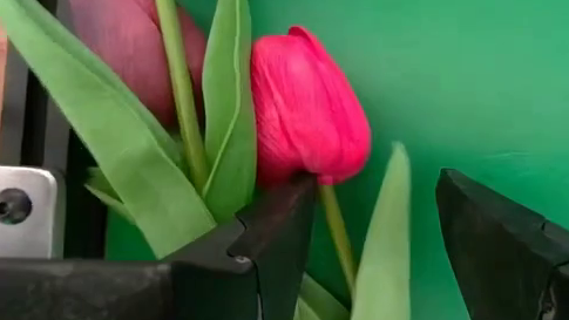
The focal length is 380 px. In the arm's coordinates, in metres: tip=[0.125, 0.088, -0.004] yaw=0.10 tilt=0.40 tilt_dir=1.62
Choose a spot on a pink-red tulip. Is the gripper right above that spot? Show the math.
Pink-red tulip: pixel (309, 110)
Where the gripper would land: (360, 179)
Offset right in the image ~ -0.016 m
Offset up in the image ~ 0.021 m
Image right, in the arm's axes = (cos(yaw), sin(yaw)) = (cos(0.10), sin(0.10)) = (0.995, 0.100)
Image up, in the arm's axes = (-sin(yaw), cos(yaw)) = (-0.100, 0.995)
Move = offset right * image right + offset up * image up = -0.016 * (0.995, 0.100) + 0.021 * (-0.100, 0.995) = (-0.018, 0.019) m
Target = tip + move = (0.125, 0.088) + (-0.018, 0.019) = (0.107, 0.107) m
Distance to move = sqrt((-0.018)**2 + 0.019**2) = 0.026 m
Lined up (within 0.02 m)? 0.026 >= 0.02, so no
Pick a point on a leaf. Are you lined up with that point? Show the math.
Leaf: pixel (228, 103)
Where the gripper would land: (360, 179)
Offset right in the image ~ -0.036 m
Offset up in the image ~ 0.023 m
Image right, in the arm's axes = (cos(yaw), sin(yaw)) = (cos(0.10), sin(0.10)) = (0.995, 0.100)
Image up, in the arm's axes = (-sin(yaw), cos(yaw)) = (-0.100, 0.995)
Move = offset right * image right + offset up * image up = -0.036 * (0.995, 0.100) + 0.023 * (-0.100, 0.995) = (-0.038, 0.019) m
Target = tip + move = (0.125, 0.088) + (-0.038, 0.019) = (0.087, 0.107) m
Distance to move = sqrt((-0.038)**2 + 0.019**2) = 0.042 m
Lined up (within 0.02 m)? 0.042 >= 0.02, so no
